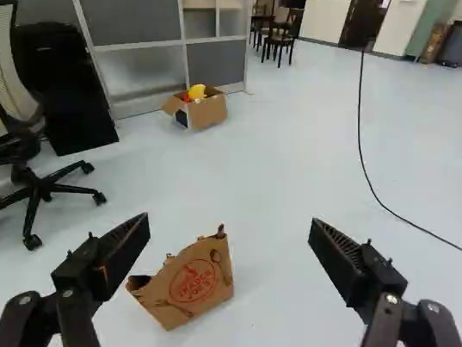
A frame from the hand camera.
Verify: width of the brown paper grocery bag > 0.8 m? no
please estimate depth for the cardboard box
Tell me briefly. I'd estimate 1.97 m.
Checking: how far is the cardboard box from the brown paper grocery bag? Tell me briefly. Looks like 1.57 m.
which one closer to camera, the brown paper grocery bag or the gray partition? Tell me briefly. Pretty sure it's the brown paper grocery bag.
